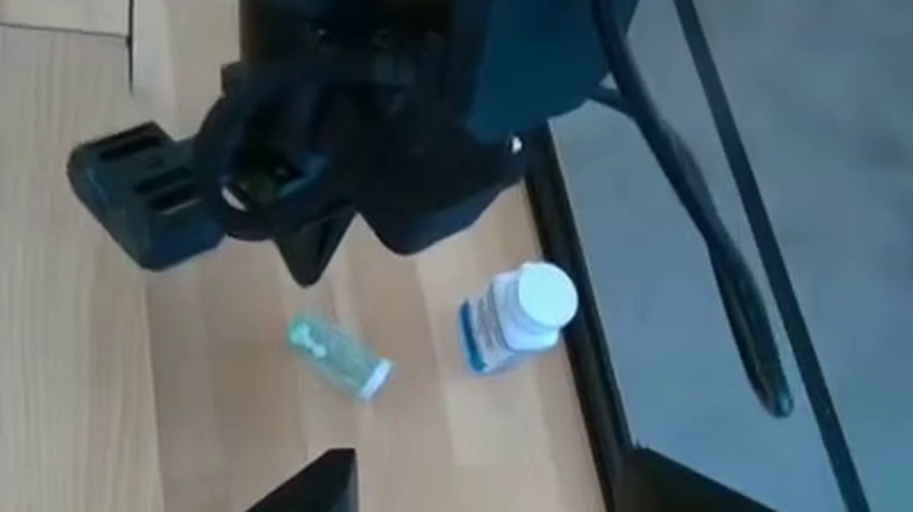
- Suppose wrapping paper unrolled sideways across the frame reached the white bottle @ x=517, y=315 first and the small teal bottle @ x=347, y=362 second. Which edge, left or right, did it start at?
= right
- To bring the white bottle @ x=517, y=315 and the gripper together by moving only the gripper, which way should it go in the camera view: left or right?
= right
